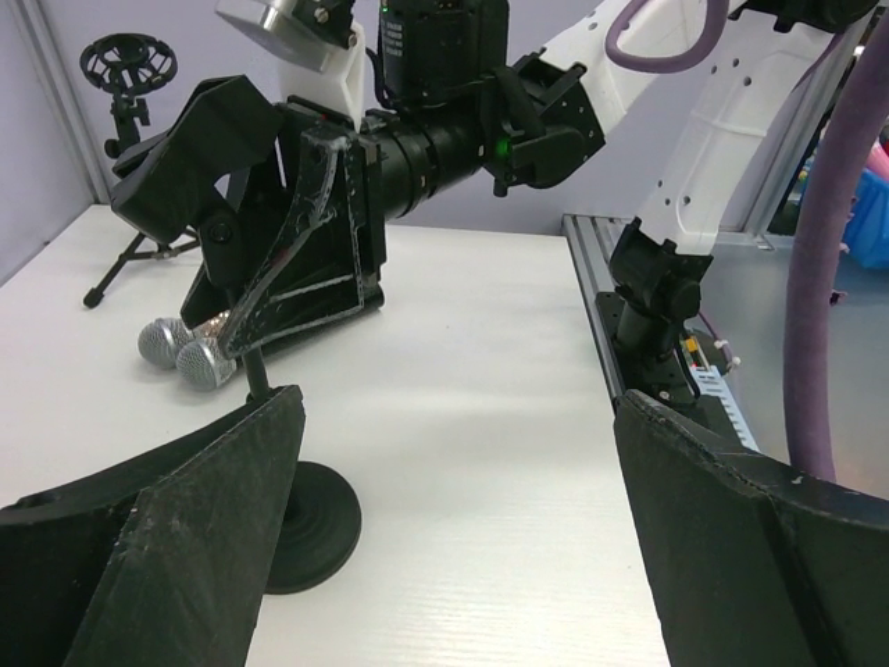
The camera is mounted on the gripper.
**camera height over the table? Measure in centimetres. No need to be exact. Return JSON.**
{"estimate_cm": 40}

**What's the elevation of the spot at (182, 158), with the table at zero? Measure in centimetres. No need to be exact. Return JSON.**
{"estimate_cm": 30}

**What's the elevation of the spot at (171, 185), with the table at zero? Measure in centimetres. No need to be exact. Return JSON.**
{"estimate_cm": 29}

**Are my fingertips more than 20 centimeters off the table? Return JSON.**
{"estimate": true}

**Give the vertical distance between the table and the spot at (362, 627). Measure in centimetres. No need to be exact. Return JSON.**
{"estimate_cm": 0}

